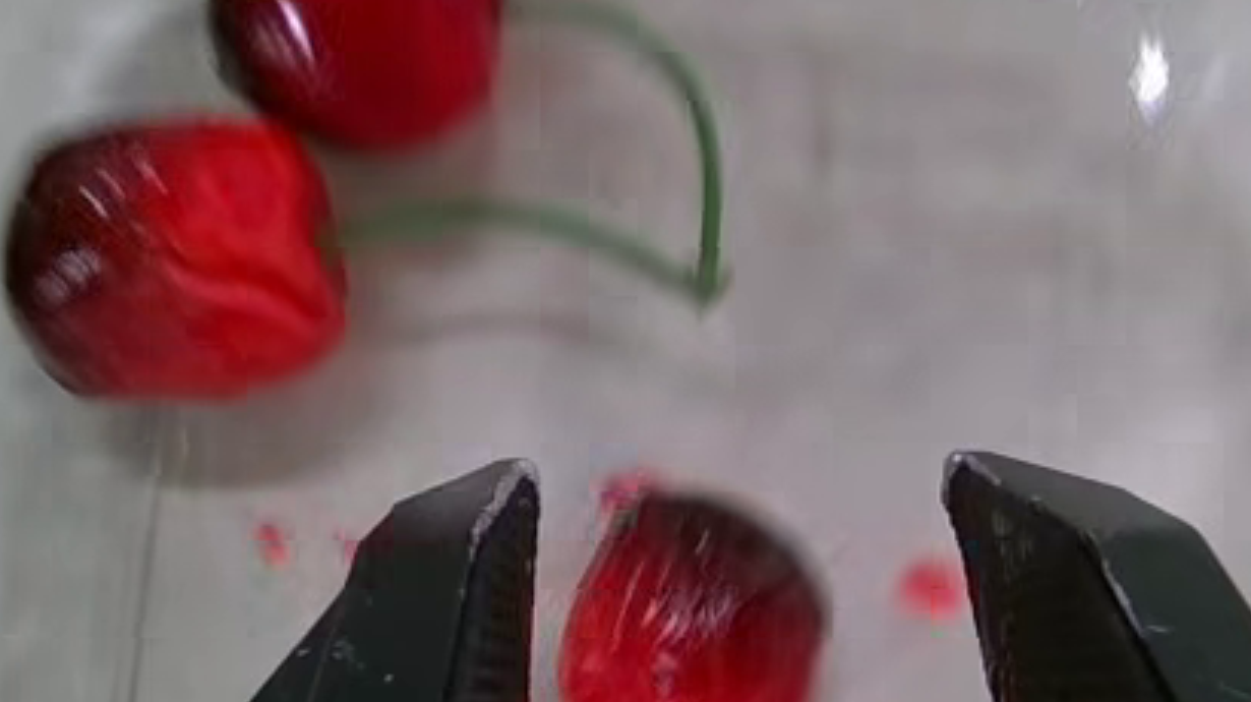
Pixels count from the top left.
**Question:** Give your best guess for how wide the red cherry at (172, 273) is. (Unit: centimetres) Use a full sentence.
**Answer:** From the image, the width of the red cherry at (172, 273) is estimated at 3.2 centimetres.

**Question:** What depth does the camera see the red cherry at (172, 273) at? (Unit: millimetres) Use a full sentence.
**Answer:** Seen from the camera, the red cherry at (172, 273) lies at a depth of 117 millimetres.

